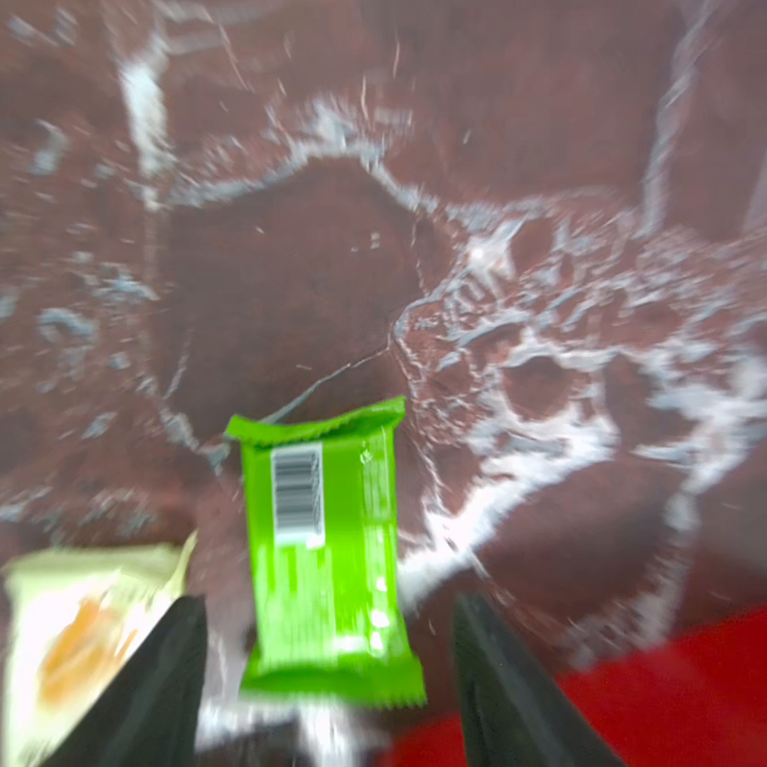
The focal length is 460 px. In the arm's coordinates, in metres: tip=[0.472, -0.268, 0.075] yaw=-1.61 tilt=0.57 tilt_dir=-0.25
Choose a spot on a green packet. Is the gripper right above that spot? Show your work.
Green packet: pixel (323, 512)
Where the gripper would land: (309, 551)
Error right in the image ≈ 0.004 m
Error up in the image ≈ 0.010 m
Image right, in the arm's axes = (cos(yaw), sin(yaw)) = (cos(-1.61), sin(-1.61)) = (-0.039, -0.999)
Image up, in the arm's axes = (-sin(yaw), cos(yaw)) = (0.999, -0.039)
Move = error right × image right + error up × image up = 0.004 × (-0.039, -0.999) + 0.010 × (0.999, -0.039) = (0.010, -0.004) m
Goal = tip + move = (0.472, -0.268) + (0.010, -0.004) = (0.482, -0.272) m
Length of the move = √(0.010² + (-0.004)²) = 0.011 m
Lined up (within 0.02 m)? 0.011 < 0.02, so yes
